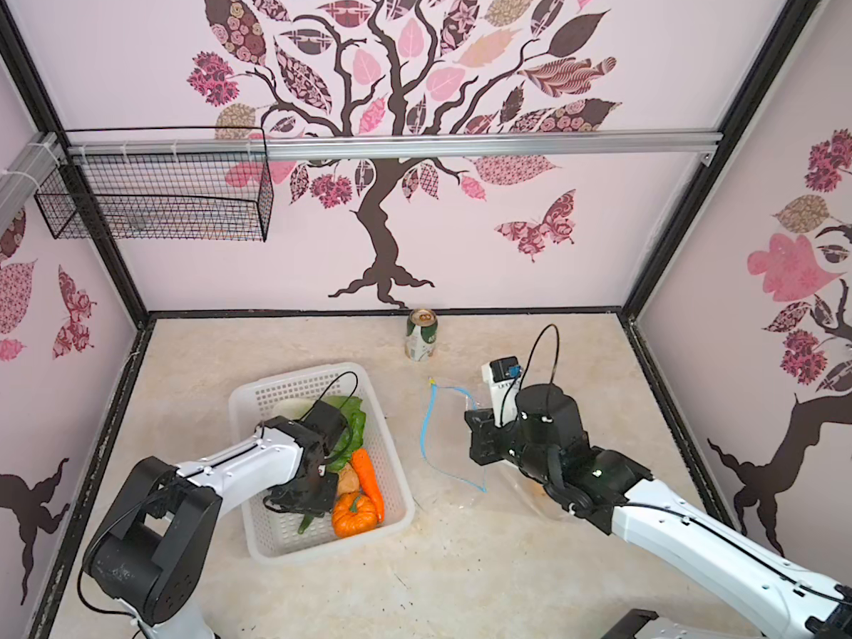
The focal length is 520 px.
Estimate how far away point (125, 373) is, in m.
1.198
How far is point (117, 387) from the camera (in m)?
1.175
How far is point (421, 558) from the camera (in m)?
0.880
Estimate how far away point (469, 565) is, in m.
0.873
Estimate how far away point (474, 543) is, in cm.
89.2
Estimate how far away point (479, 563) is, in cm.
87.2
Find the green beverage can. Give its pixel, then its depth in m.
(421, 334), 1.067 m
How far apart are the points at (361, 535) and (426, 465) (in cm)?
15.0
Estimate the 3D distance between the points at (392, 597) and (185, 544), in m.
0.482
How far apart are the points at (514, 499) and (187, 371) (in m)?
0.731
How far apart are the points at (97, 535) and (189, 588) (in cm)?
10.0
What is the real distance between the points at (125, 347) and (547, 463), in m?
1.012
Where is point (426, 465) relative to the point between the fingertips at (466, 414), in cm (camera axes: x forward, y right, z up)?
1.3, -6.1, -8.2
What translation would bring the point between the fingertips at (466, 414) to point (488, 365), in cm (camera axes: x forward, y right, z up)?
-9.6, 1.2, 7.8
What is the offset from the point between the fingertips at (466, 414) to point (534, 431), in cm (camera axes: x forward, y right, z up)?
-20.0, 4.2, 0.0
